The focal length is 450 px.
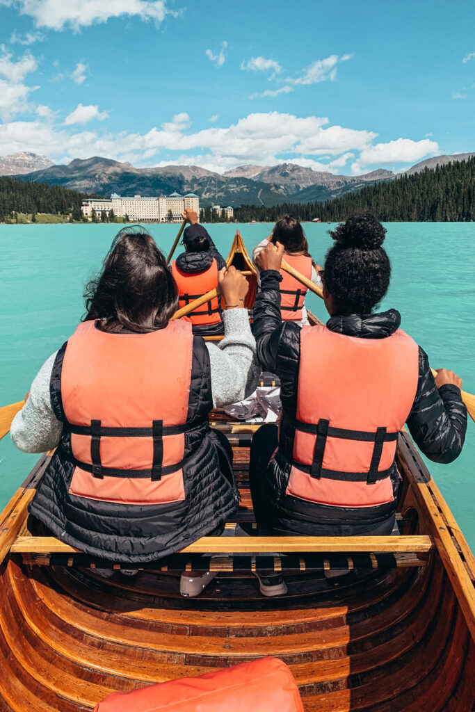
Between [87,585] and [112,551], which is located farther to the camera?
[87,585]

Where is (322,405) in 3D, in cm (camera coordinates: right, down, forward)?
(38, 22, 200)

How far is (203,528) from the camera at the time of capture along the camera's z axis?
2166mm

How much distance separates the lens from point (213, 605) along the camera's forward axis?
2.62 metres

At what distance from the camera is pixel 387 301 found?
18.3 m

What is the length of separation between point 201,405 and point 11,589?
147cm

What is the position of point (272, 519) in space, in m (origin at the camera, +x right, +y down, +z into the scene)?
(0.18, 0.85, 2.36)

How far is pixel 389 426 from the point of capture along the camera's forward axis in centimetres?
203

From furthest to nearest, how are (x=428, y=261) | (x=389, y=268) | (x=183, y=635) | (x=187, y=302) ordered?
(x=428, y=261) > (x=187, y=302) > (x=183, y=635) > (x=389, y=268)

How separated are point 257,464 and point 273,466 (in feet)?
1.54

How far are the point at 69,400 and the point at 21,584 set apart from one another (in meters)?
1.30

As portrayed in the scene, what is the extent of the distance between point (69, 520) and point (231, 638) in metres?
1.11

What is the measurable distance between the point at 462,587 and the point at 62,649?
1.99 meters

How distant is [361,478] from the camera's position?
209cm

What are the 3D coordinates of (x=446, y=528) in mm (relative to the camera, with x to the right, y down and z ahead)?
(1126, 925, 2428)

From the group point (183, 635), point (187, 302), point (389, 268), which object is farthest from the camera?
point (187, 302)

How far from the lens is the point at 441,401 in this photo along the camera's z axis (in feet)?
6.87

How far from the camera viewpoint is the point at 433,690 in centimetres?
208

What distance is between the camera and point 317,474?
2096 mm

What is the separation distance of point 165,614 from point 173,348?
1662mm

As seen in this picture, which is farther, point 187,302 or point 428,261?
point 428,261

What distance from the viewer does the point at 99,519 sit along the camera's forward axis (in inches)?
79.3
